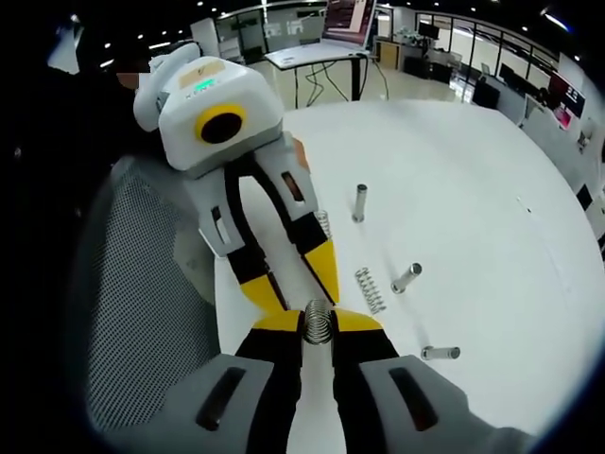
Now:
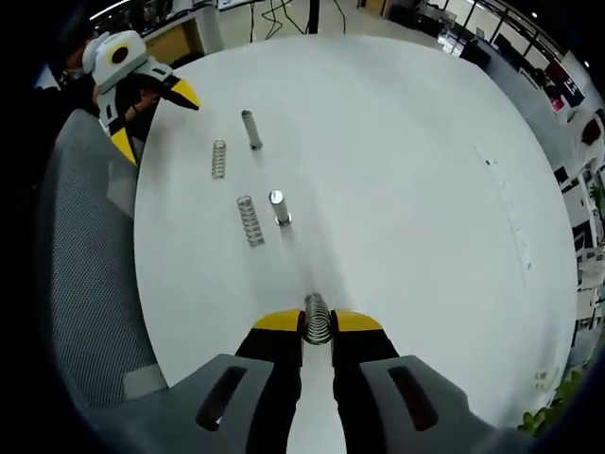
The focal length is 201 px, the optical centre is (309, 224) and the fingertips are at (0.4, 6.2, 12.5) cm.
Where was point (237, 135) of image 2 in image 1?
[335, 204]
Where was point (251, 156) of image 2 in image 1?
[355, 227]
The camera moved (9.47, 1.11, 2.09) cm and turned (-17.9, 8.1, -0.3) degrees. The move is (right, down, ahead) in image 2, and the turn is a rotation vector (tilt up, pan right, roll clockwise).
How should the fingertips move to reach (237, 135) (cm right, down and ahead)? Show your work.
Same point in image 1: (335, 204)
Lens distortion: too large to triangulate
Estimated depth ~ 24.3 cm
Right of the camera ~ -9.9 cm
Down from the camera ~ -12.2 cm
Offset = (right, down, depth) - fingertips = (-9.9, -12.2, 24.3) - (0.4, 6.2, 12.5) = (-10.3, -18.4, 11.8) cm
Is that point where the fingertips would close? no
